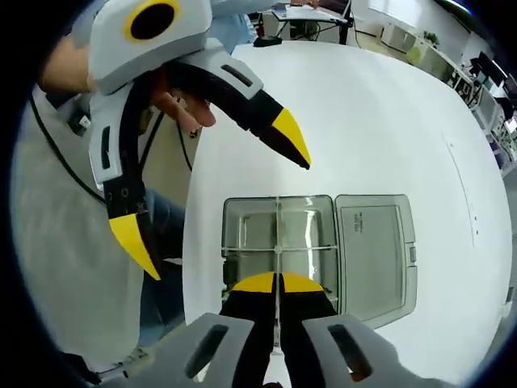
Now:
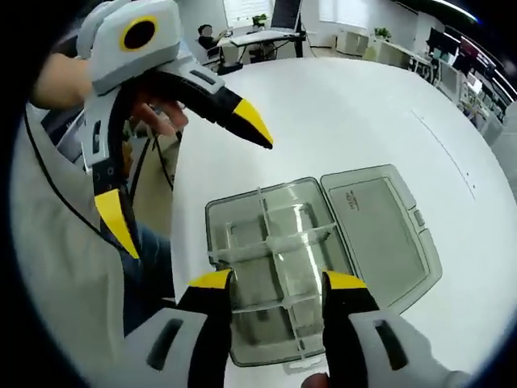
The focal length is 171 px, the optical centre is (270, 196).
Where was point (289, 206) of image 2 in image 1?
[302, 211]
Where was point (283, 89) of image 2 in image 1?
[321, 81]
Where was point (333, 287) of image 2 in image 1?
on the gripper
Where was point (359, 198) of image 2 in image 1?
[365, 222]
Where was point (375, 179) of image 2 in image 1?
[386, 206]
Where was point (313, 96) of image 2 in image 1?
[350, 97]
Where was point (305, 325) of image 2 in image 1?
hidden
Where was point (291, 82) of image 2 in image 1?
[330, 75]
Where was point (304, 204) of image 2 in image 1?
[316, 212]
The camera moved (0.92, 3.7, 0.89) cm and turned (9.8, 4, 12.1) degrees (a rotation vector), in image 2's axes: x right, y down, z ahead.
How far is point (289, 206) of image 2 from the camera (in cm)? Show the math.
In image 1: (302, 211)
Lens distortion: small
Corrected for the turn = (302, 211) rotated by (-9.8, -4, -12.1) degrees = (296, 235)
Parallax in y = 235 - 206 = 29 px
Pixels from centre = 235 - 196 = 39 px
Depth = (focal length * move down - pixels from centre * move ahead) / parallax = (171 * 3.7 - 39 * 0.89) / 29 = (632.7 - 34.71) / 29 = 597.99 / 29 = 20.6 cm
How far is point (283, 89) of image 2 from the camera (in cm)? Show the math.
In image 1: (321, 81)
Lens distortion: too large to triangulate
Depth ≈ 36.7 cm
